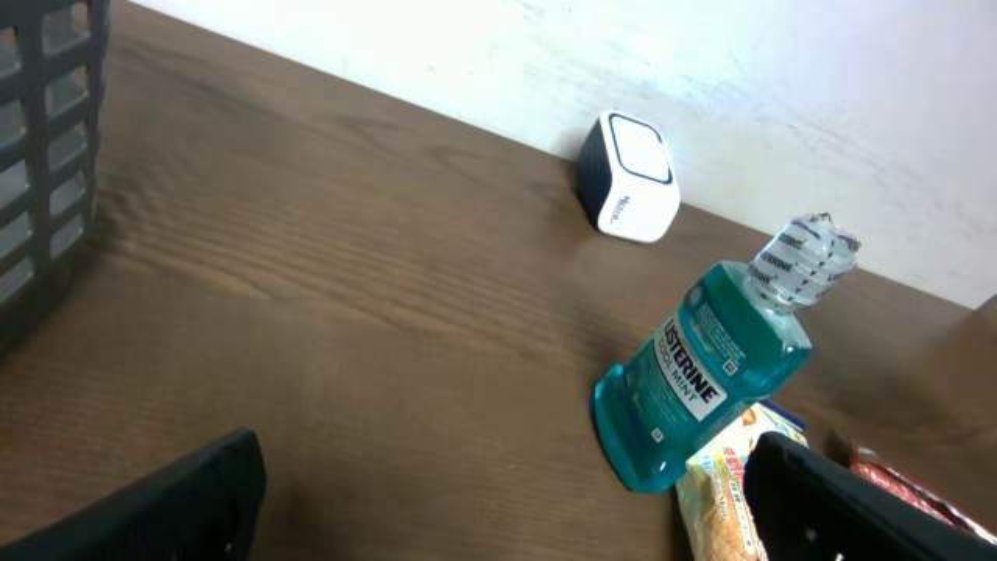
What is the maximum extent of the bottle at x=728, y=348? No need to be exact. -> Around 18 centimeters.
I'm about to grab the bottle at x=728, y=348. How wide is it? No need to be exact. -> Around 6 centimeters.
